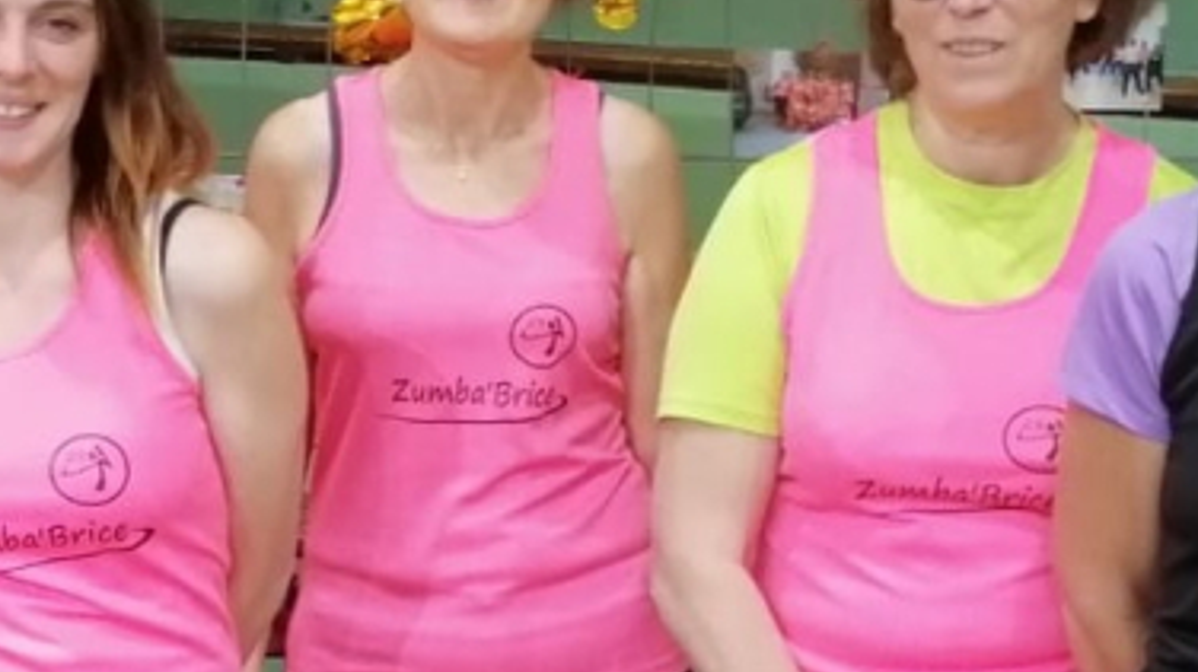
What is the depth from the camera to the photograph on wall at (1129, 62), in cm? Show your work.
Edges: (1157, 1), (1157, 112)
Actual span parallel to the image plane ≈ 10.8 cm
Span in the image = 112 − 1 = 111 px
Focal length ≈ 2930 px
Distance from the camera = focal length × actual span / span in the image = 2930 × 10.8 / 111 = 285.1 cm
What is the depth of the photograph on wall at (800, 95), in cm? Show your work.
Edges: (733, 141), (882, 81)
Actual span parallel to the image plane ≈ 18.9 cm
Span in the image = √((882 − 733)² + (141 − 81)²) = 161 px
Distance from the camera = focal length × actual span / span in the image = 2930 × 18.9 / 161 = 344.0 cm
